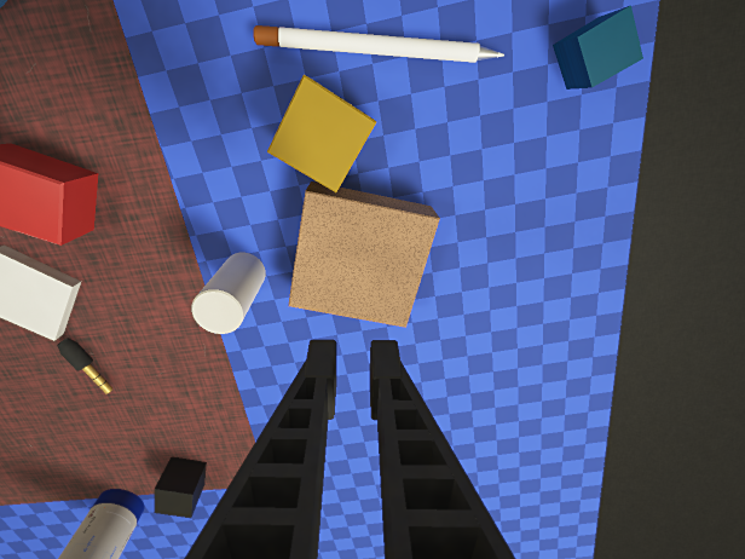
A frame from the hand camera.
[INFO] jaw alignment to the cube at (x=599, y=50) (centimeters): 12.5 right, 10.3 up
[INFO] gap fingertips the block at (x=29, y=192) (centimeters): 21.8
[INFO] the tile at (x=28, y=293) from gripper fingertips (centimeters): 27.3
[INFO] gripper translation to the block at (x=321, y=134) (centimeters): 1.7 left, 6.4 up, 9.9 forward
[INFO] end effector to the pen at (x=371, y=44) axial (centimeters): 13.5
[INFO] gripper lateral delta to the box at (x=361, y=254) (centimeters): 0.4 right
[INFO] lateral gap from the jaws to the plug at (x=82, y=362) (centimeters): 21.5 left
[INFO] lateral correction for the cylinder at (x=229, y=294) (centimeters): 7.2 left
